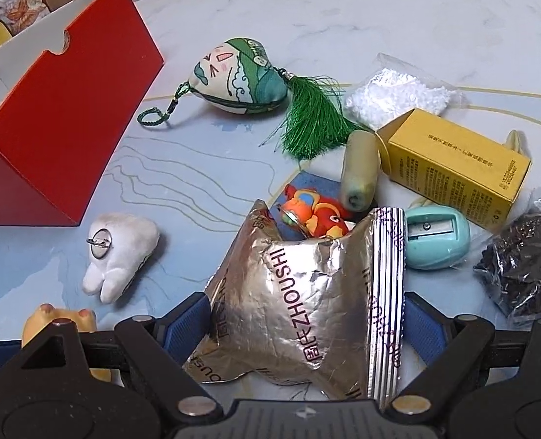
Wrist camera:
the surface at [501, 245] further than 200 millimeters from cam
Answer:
no
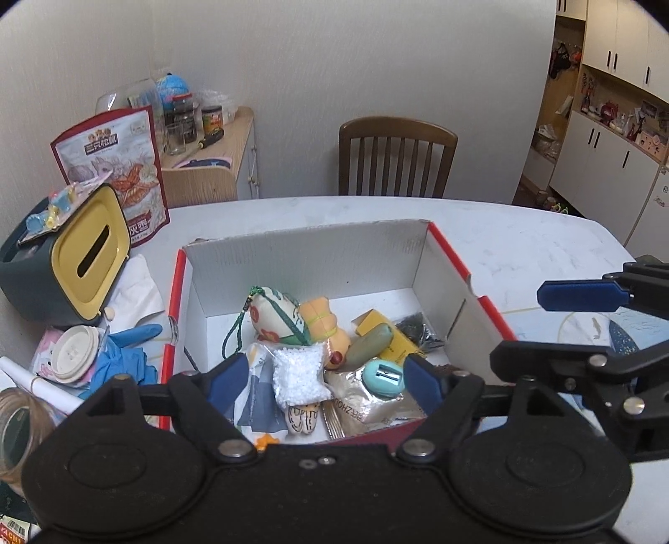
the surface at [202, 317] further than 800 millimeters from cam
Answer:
no
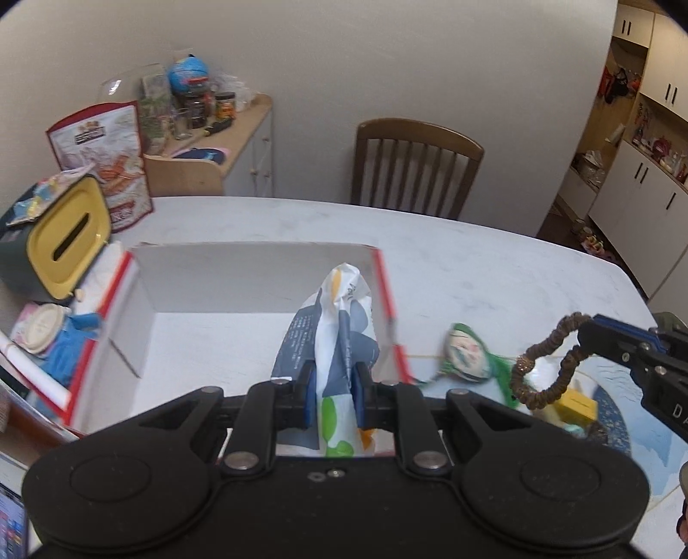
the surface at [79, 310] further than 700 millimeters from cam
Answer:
no
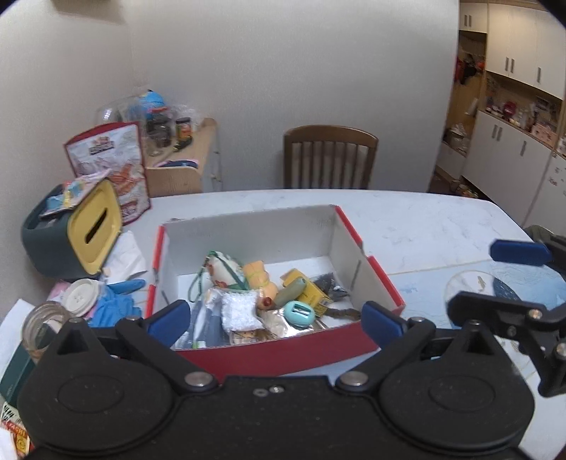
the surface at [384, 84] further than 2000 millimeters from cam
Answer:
no
